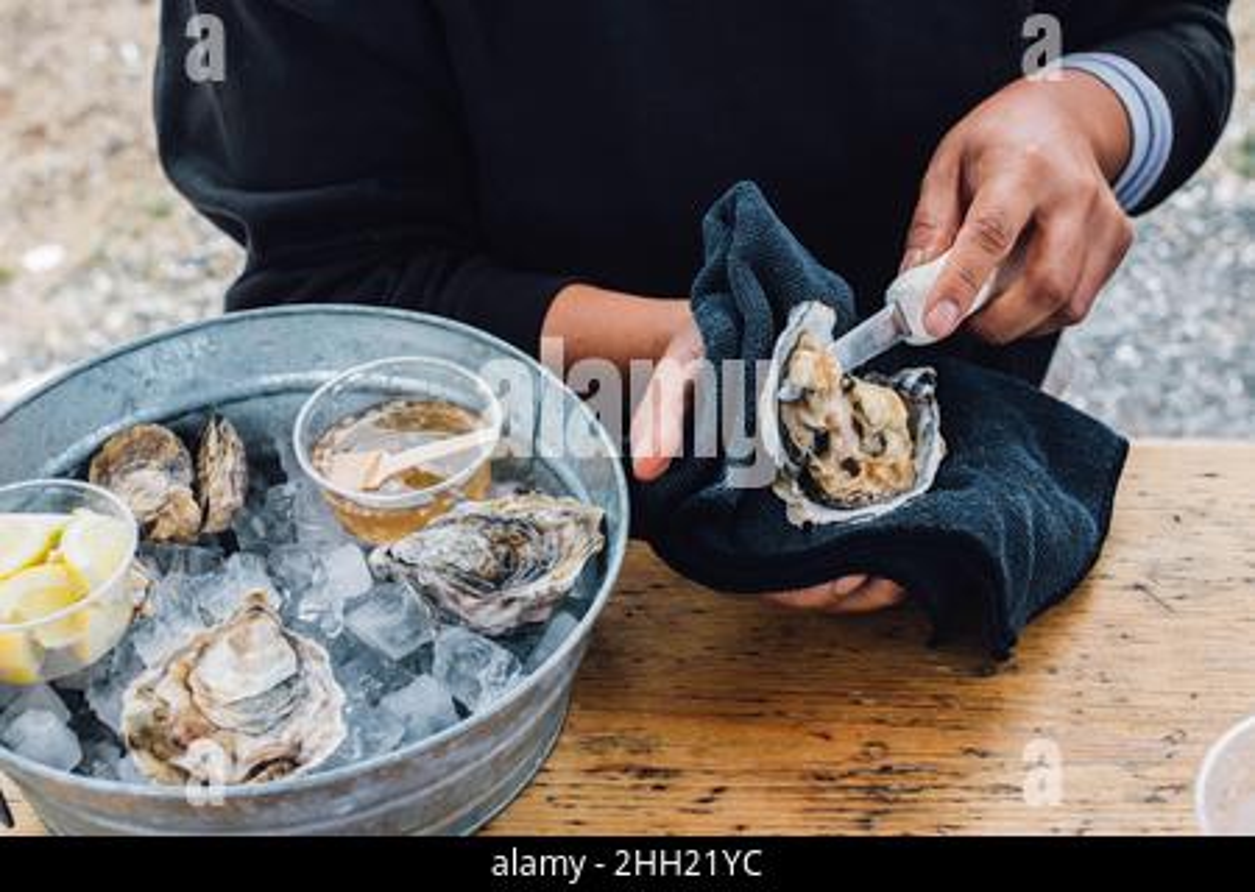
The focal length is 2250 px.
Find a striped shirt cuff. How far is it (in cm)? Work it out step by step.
Location: (1142, 121)
Edges: (1111, 54), (1153, 188)
Size in pixels = √((1153 − 1111)² + (188 − 54)²) = 140 px
Actual size ≈ 7.9 cm
Depth = focal length × actual size / size in pixels = 2250 × 7.9 / 140 = 127.0 cm
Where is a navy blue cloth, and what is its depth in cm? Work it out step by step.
Location: (930, 542)
Edges: (695, 313), (1086, 570)
Size in pixels = √((1086 − 695)² + (570 − 313)²) = 468 px
Actual size ≈ 21.9 cm
Depth = focal length × actual size / size in pixels = 2250 × 21.9 / 468 = 105.3 cm
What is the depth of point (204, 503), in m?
1.05
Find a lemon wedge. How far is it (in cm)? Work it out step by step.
Location: (93, 547)
Edges: (79, 581), (110, 519)
Size in pixels = √((110 − 79)² + (581 − 519)²) = 69 px
Actual size ≈ 3.0 cm
Depth = focal length × actual size / size in pixels = 2250 × 3.0 / 69 = 97.8 cm
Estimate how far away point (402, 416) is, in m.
1.09
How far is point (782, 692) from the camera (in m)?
1.06
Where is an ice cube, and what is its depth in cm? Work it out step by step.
Location: (391, 620)
Edges: (347, 614), (433, 631)
Size in pixels = √((433 − 347)² + (631 − 614)²) = 88 px
Actual size ≈ 3.9 cm
Depth = focal length × actual size / size in pixels = 2250 × 3.9 / 88 = 99.7 cm
